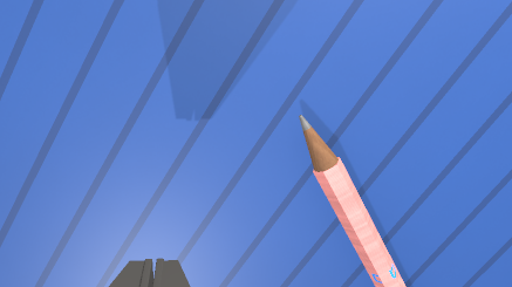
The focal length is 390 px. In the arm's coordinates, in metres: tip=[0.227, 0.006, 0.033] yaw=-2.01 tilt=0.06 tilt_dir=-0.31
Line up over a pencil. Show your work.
Pencil: at (364, 237)
Going straight down, the gripper lands at: (169, 204)
Gap right in the image ≈ 0.070 m
Gap up in the image ≈ -0.009 m
Image right, in the arm's axes = (cos(yaw), sin(yaw)) = (cos(-2.01), sin(-2.01)) = (-0.425, -0.905)
Image up, in the arm's axes = (-sin(yaw), cos(yaw)) = (0.905, -0.425)
Move = gap right × image right + gap up × image up = 0.070 × (-0.425, -0.905) + (-0.009) × (0.905, -0.425) = (-0.038, -0.060) m
Target = tip + move = (0.227, 0.006) + (-0.038, -0.060) = (0.189, -0.054) m
Length of the move = √((-0.038)² + (-0.060)²) = 0.071 m
Lined up to begin with (within 0.02 m)? 0.071 ≥ 0.02, so no
